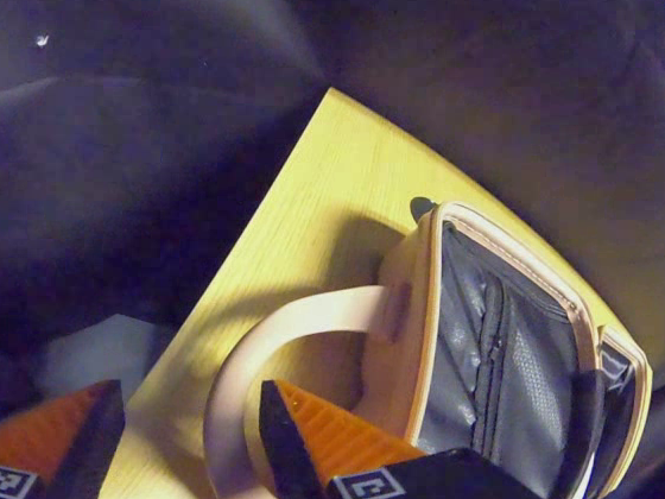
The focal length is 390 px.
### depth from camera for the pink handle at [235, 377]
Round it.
Looks like 13 cm.

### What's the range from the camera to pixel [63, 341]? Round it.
Roughly 52 cm.

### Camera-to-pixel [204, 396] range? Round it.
Approximately 16 cm.

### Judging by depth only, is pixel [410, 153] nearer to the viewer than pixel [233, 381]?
no

